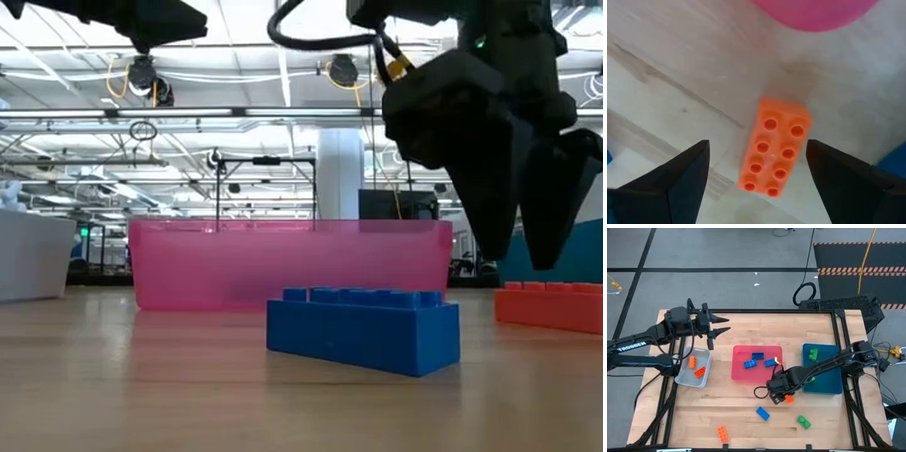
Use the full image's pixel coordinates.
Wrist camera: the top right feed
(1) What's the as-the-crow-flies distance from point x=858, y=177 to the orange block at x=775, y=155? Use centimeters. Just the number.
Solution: 6.2
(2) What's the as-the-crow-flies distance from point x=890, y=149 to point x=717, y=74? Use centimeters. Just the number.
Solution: 12.5
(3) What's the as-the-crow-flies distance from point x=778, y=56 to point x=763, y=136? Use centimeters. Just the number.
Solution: 4.8
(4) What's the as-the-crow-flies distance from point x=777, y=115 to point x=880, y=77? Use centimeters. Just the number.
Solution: 6.5
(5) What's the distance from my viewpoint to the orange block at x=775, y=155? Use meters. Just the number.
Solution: 0.127
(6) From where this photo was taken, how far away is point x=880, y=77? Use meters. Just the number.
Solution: 0.125
